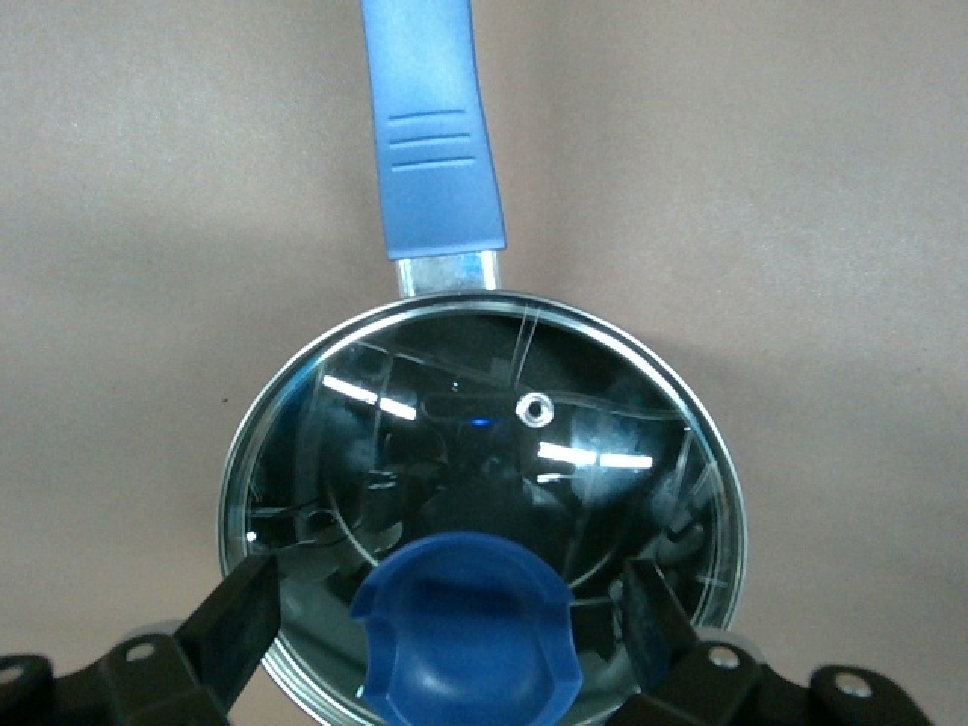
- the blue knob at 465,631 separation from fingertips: 1.7 cm
